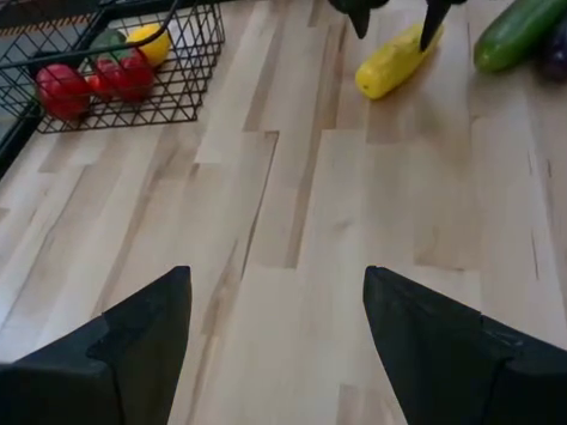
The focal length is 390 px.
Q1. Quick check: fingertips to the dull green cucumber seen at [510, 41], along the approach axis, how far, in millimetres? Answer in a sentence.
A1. The forward distance from the fingertips along the gripper's axis to the dull green cucumber seen at [510, 41] is 281 millimetres.

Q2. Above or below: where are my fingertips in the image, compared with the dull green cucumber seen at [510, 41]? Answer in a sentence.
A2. The fingertips appear below the dull green cucumber seen at [510, 41] in the image.

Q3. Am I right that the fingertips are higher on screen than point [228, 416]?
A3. Yes.

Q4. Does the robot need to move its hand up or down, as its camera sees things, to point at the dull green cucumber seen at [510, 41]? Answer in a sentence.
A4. In image space, the end effector points at the dull green cucumber seen at [510, 41] after moving up.

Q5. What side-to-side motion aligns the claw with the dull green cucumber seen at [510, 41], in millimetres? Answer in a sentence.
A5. The left/right gap between the gripper fingers and the dull green cucumber seen at [510, 41] measures 228 millimetres right.

